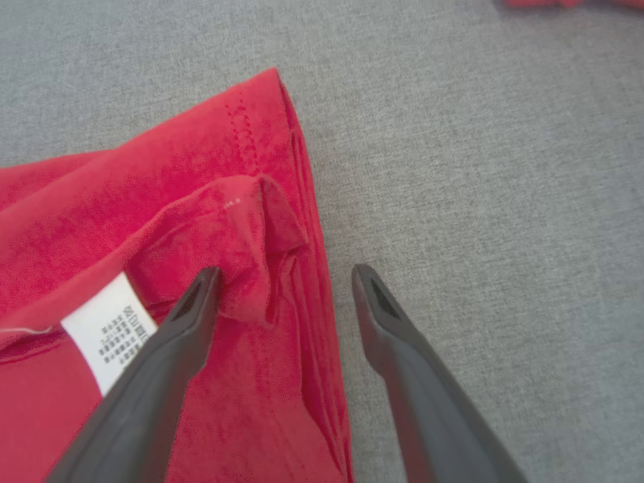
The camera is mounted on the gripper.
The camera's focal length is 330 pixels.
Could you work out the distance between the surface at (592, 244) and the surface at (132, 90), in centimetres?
19.2 cm.
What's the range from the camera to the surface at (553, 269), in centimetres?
11.6 cm.
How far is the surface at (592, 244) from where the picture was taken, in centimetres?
11.8 cm.
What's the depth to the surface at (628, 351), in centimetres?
10.9 cm.
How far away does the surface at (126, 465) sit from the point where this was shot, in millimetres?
50 mm.
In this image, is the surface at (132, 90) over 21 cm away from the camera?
Nope.
